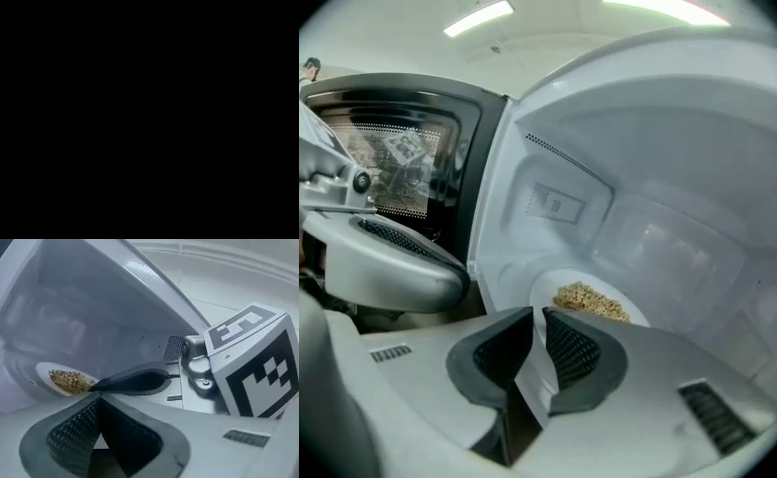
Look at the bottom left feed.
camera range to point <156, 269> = 16.0 centimetres
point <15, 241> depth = 4.9 centimetres
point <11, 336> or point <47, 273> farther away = point <11, 336>
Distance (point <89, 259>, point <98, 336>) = 29.7 centimetres
